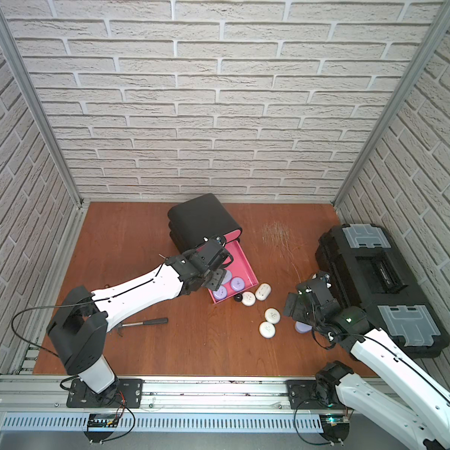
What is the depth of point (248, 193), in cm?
125.2
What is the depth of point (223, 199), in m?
1.250
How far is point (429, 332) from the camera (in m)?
0.694
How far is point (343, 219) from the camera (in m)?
1.232
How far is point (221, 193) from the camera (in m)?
1.249
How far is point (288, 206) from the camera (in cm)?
122.9
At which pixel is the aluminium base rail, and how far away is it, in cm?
(225, 405), 74.5 cm
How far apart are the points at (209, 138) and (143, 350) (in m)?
0.773
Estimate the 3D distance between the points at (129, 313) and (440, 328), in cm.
79.0
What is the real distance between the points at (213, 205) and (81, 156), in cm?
57.1
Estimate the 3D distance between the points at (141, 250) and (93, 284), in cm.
21.4
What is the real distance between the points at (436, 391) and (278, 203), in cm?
88.9
